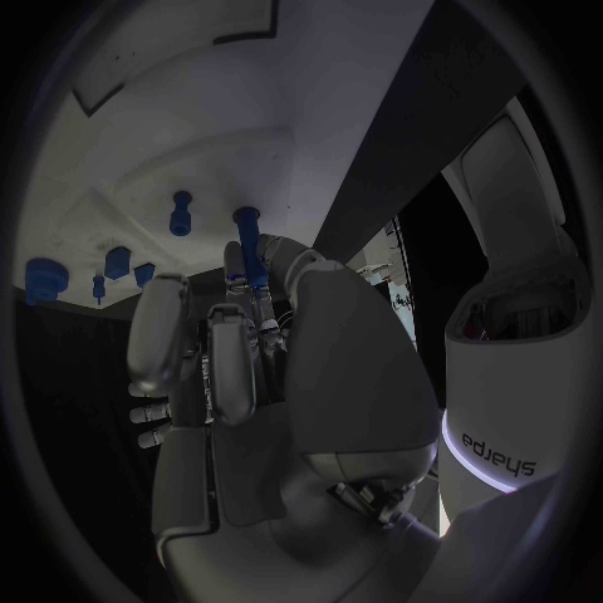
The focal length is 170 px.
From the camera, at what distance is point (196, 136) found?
0.058 m

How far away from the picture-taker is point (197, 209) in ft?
0.338

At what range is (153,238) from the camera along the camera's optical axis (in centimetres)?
10.8

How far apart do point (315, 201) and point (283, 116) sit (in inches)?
3.29

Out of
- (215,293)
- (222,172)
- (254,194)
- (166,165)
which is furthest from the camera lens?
(215,293)

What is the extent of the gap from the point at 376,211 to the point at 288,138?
15.6cm

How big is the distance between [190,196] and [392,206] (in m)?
0.219

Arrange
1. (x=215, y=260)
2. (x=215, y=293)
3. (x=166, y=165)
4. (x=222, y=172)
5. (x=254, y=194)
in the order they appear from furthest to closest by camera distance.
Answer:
(x=215, y=293) → (x=215, y=260) → (x=254, y=194) → (x=222, y=172) → (x=166, y=165)

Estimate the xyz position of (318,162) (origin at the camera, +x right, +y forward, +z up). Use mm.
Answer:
(15, 103, 78)

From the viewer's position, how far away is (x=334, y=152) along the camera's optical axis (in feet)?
0.317

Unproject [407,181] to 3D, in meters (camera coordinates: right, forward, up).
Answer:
(0.117, 0.139, 0.101)

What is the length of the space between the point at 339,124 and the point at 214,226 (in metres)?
0.115

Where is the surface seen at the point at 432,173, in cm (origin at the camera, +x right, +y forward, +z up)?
(14.7, 12.8, 11.0)

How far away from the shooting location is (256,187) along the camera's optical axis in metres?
0.105

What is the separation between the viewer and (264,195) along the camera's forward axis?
0.115 metres

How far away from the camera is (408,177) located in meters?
0.134

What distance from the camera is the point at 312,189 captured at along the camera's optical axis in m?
0.128

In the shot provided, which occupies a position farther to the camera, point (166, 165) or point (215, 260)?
point (215, 260)

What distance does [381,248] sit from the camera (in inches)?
66.64

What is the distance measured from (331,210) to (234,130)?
12.3 cm

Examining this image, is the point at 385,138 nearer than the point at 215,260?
Yes

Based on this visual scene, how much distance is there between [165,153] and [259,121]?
0.051 m

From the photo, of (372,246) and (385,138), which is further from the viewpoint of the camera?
(372,246)
